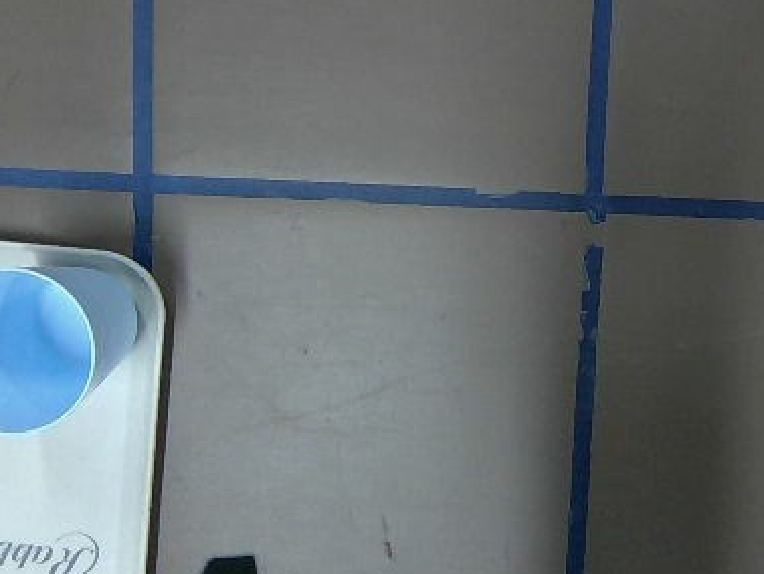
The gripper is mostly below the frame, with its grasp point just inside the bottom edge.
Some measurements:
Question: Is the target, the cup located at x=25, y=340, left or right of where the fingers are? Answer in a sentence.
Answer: To center on the cup located at x=25, y=340, the arm must translate left.

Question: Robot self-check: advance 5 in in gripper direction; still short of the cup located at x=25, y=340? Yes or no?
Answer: Yes

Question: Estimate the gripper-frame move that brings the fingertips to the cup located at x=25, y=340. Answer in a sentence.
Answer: Measured from the fingertips in the gripper's own frame, the cup located at x=25, y=340 lies 9.6 in left, 1.3 in down and 12.6 in forward.

